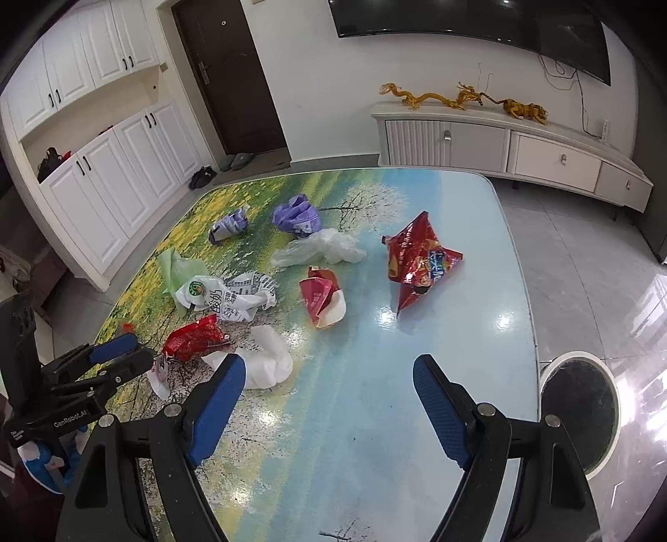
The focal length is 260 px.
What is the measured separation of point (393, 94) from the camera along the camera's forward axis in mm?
1015

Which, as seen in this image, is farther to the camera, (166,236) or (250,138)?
(250,138)

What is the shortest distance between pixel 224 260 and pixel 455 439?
0.333 metres

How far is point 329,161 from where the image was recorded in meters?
1.462

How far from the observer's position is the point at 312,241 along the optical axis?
0.883 feet

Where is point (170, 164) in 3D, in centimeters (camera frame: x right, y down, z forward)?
(-139.0, -110.1, 173.0)

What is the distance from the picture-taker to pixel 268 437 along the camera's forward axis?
173mm

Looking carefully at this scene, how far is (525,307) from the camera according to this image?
0.621 ft

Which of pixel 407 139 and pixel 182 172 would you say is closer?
pixel 407 139

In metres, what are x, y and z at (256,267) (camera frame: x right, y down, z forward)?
(-0.089, -0.028, 0.304)

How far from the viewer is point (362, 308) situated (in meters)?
0.233

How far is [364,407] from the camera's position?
6.89 inches

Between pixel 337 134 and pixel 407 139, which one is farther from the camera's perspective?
pixel 337 134

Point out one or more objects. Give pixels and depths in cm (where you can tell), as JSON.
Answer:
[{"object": "table", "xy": [479, 292], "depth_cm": 21.3}, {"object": "bin", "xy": [579, 412]}]

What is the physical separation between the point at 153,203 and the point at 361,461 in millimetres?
2261

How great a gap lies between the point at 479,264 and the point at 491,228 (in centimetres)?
6.9

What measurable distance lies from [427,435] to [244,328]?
0.193m

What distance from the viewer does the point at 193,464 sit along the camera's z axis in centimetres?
5.7
